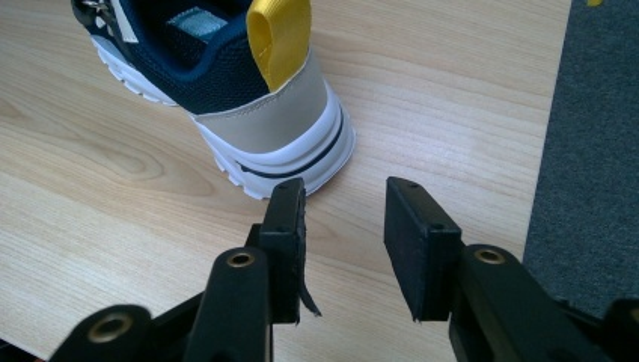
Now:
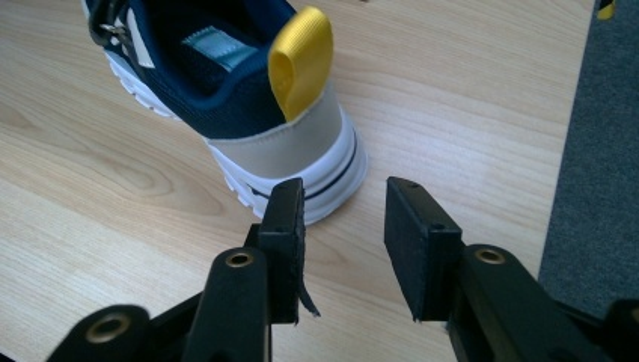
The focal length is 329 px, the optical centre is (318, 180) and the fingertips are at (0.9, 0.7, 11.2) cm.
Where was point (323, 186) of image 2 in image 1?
[310, 160]
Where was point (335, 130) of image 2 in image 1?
[320, 102]
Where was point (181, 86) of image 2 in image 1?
[165, 60]
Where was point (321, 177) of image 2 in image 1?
[308, 150]
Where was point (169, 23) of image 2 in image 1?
[154, 4]
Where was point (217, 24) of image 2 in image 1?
[202, 5]
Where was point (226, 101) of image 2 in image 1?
[209, 70]
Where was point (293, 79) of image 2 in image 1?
[272, 41]
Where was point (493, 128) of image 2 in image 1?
[479, 103]
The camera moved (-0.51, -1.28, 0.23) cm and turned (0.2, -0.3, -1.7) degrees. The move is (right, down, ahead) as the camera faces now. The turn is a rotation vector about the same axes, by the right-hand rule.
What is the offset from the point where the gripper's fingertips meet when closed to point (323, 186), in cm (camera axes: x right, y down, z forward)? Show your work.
In image 1: (310, 160)
Lens distortion: small
Corrected for the turn = (310, 160) rotated by (-0.2, 0.3, 1.7) degrees = (312, 161)
Shift in y = 161 - 186 = -25 px
Pixels from centre = 161 - 180 = -19 px
Depth = (focal length × move down - pixels from centre × move ahead) / shift = (329 × (-1.28) - (-19) × 0.23) / (-25) = (-421.12 - (-4.37)) / (-25) = -416.75 / (-25) = 16.7 cm
Right of the camera = (x - centre x) × depth / focal length = (323 - 318) × 16.7 / 329 = 0.3 cm
Down from the camera = (y - centre y) × depth / focal length = (186 - 180) × 16.7 / 329 = 0.3 cm
From the fingertips = (right, down, depth) - fingertips = (0.3, 0.3, 16.7) - (0.9, 0.7, 11.2) = (-0.6, -0.4, 5.5) cm
If I closed now, would that point be between the fingertips? no
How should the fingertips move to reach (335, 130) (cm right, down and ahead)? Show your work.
In image 1: (320, 102)
Lens distortion: small
Corrected for the turn = (320, 102) rotated by (-0.2, 0.3, 1.7) degrees = (324, 103)
Shift in y = 103 - 130 = -27 px
Pixels from centre = 103 - 180 = -77 px
Depth = (focal length × move down - pixels from centre × move ahead) / shift = (329 × (-1.28) - (-77) × 0.23) / (-27) = (-421.12 - (-17.71)) / (-27) = -403.41 / (-27) = 14.9 cm
Right of the camera = (x - centre x) × depth / focal length = (335 - 318) × 14.9 / 329 = 0.8 cm
Down from the camera = (y - centre y) × depth / focal length = (130 - 180) × 14.9 / 329 = -2.3 cm
From the fingertips = (right, down, depth) - fingertips = (0.8, -2.3, 14.9) - (0.9, 0.7, 11.2) = (-0.1, -3.0, 3.7) cm
If I closed now, would that point be between the fingertips? no
